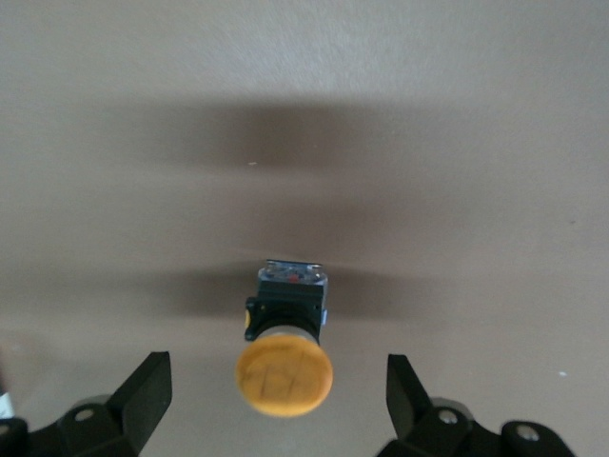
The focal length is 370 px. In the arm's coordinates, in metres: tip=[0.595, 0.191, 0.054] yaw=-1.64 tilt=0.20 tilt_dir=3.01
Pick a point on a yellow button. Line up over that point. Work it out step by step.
Yellow button: at (284, 379)
Spot straight below the gripper: (282, 364)
Error right in the picture: about 0.002 m
Error up in the picture: about 0.011 m, ignoring height (the point only appears below the landing spot because of the viewpoint)
Picture right, in the arm's axes = (cos(yaw), sin(yaw)) = (cos(-1.64), sin(-1.64)) = (-0.069, -0.998)
Picture up, in the arm's axes = (-sin(yaw), cos(yaw)) = (0.998, -0.069)
Move = error right * picture right + error up * picture up = 0.002 * (-0.069, -0.998) + 0.011 * (0.998, -0.069) = (0.011, -0.003) m
Goal = tip + move = (0.595, 0.191) + (0.011, -0.003) = (0.606, 0.188) m
Distance to move = sqrt(0.011^2 + (-0.003)^2) = 0.011 m
Already lined up (within 0.02 m)? 0.011 < 0.02, so yes
